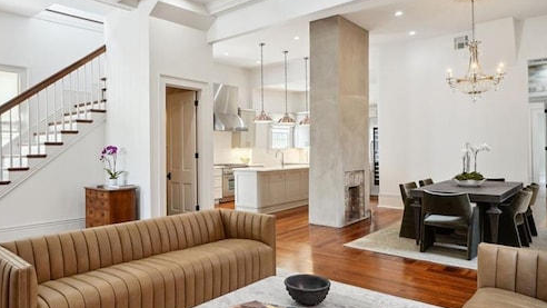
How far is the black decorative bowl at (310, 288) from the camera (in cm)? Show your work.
Edge pixels: (284, 284), (330, 284)
Actual size ≈ 27.2 cm
Apparent size = 330 − 284 = 46 px
Focal length ≈ 380 px
Distance = focal length × actual size ÷ apparent size = 380 × 27.2 ÷ 46 = 224.7 cm
